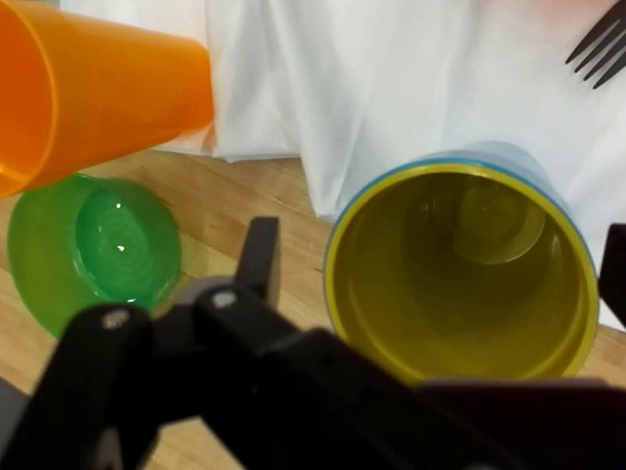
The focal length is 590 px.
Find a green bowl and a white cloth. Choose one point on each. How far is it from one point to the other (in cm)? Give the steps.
Green bowl: at (94, 249), depth ≈ 42.8 cm
White cloth: at (384, 21), depth ≈ 33.2 cm
Difference in the image plane ≈ 24.6 cm
Depth difference = 42.8 - 33.2 = 9.6 cm
Total distance = √(difference in the image plane² + depth difference²) = √(24.6² + 9.6²) = 26.4 cm
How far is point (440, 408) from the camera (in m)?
0.078
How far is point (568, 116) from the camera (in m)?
0.308
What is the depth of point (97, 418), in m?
0.082
